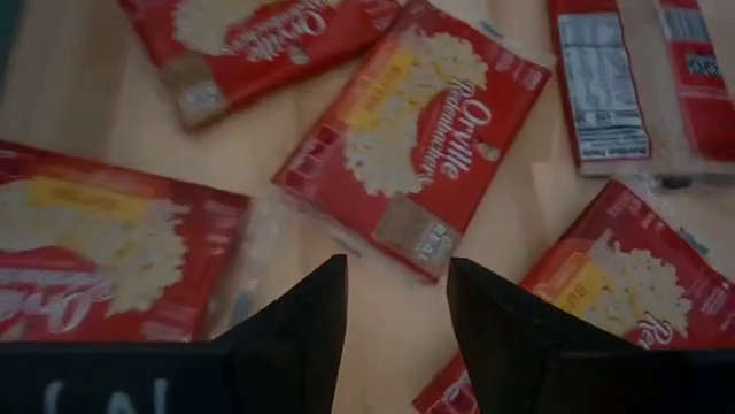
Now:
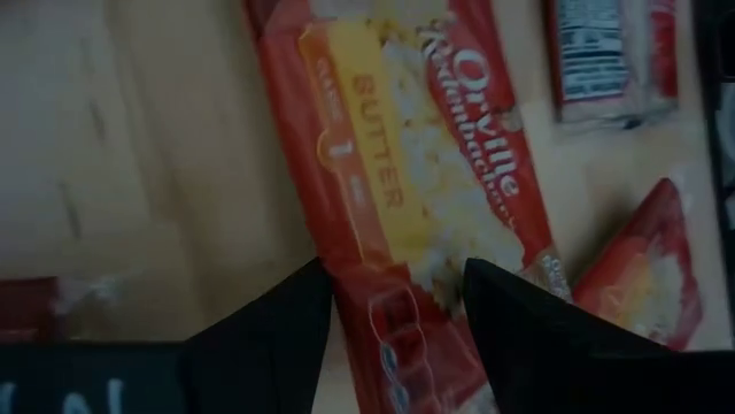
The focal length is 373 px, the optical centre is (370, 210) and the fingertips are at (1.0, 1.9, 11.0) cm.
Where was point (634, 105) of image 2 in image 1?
[666, 166]
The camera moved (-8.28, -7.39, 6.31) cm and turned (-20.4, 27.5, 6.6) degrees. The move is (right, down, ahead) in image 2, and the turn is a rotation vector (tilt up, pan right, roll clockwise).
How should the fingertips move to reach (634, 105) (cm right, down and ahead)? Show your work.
In image 1: (666, 166)
Lens distortion: small
With the camera's turn undone = (666, 166) rotated by (20.4, -27.5, -6.6) degrees = (445, 21)
Disparity in x = 445 − 634 = -189 px
Pixels from centre = 445 − 370 = 75 px
Depth = (focal length × move right − pixels from centre × move ahead) / disparity = (373 × (-8.28) − 75 × 6.31) / (-189) = (-3088.44 − 473.25) / (-189) = -3561.69 / (-189) = 18.8 cm
Right of the camera ≈ 13.5 cm
Down from the camera ≈ -5.4 cm
From the fingertips = (right, down, depth) − fingertips = (13.5, -5.4, 18.8) − (1.0, 1.9, 11.0) = (12.5, -7.3, 7.8) cm
Would closing now pinch that exact spot? no
